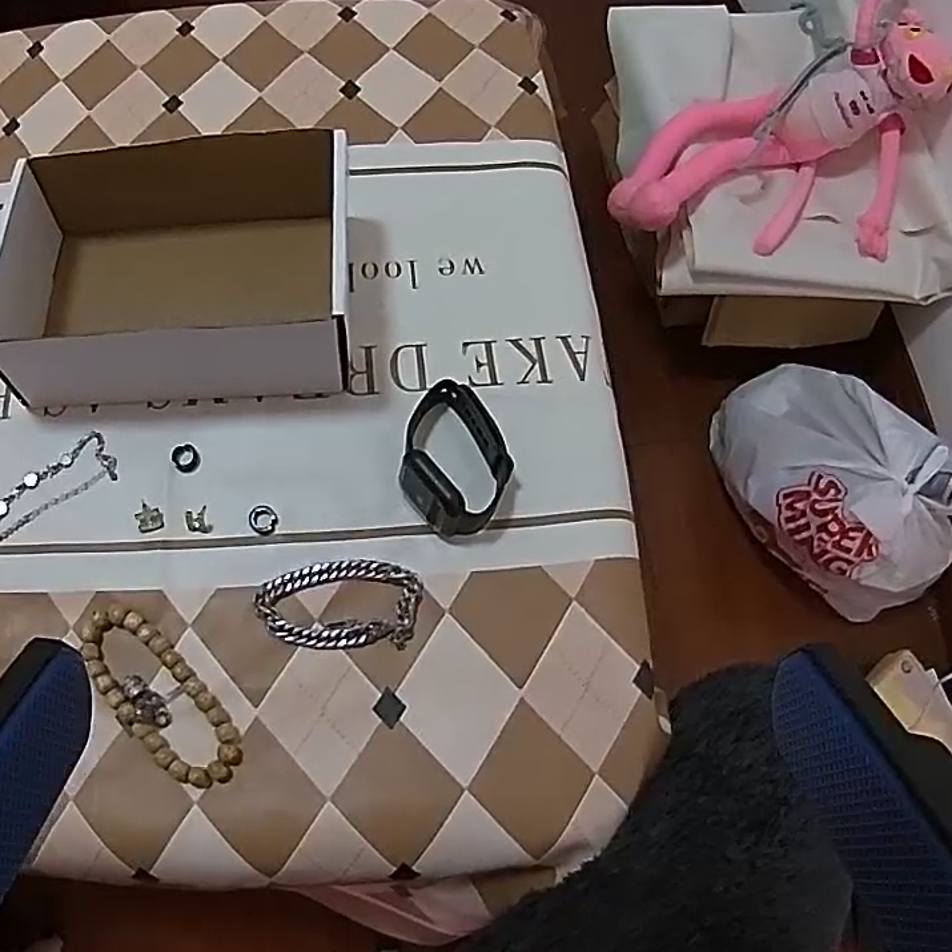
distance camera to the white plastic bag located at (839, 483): 70.7 cm
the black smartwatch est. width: 5.5 cm
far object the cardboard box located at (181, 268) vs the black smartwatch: the cardboard box
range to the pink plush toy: 69.2 cm
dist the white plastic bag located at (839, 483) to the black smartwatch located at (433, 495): 51.4 cm
